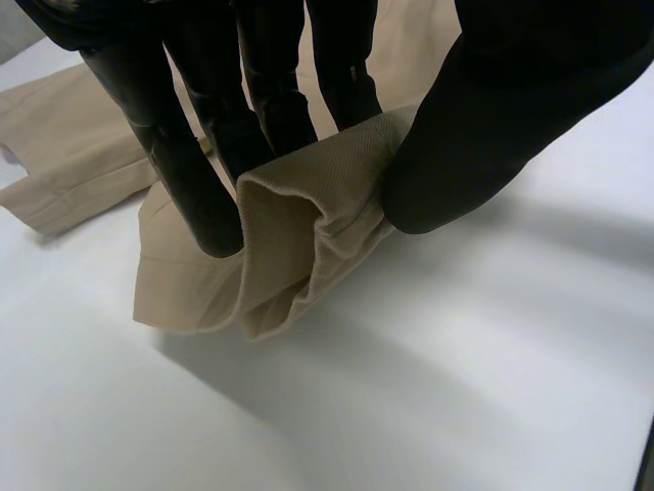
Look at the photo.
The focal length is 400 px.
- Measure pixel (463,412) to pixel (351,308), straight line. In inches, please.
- around 3 in
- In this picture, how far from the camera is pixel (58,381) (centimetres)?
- around 26 cm
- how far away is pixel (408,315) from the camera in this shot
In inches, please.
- around 9 in
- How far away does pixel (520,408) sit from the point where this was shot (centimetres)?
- around 20 cm
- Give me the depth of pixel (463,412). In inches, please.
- around 8 in
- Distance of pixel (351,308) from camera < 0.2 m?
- nope
